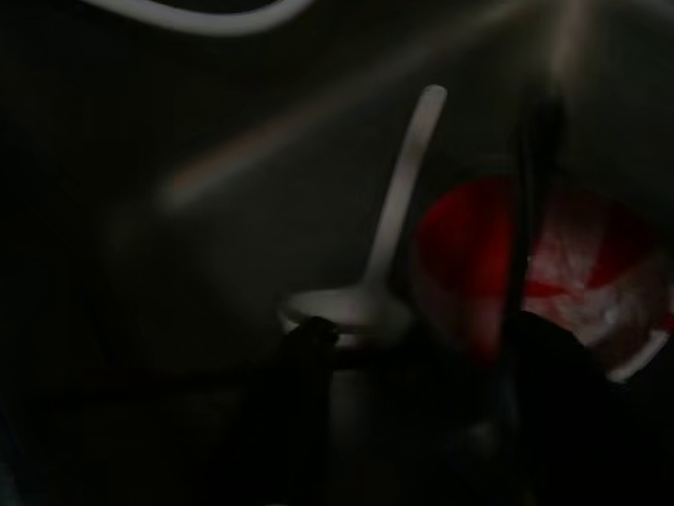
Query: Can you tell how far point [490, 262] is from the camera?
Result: about 206 millimeters
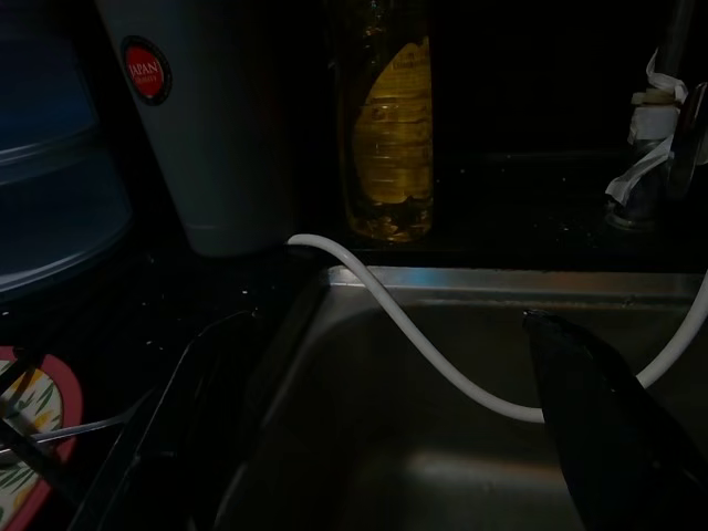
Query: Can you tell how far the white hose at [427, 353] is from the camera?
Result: about 364 millimeters
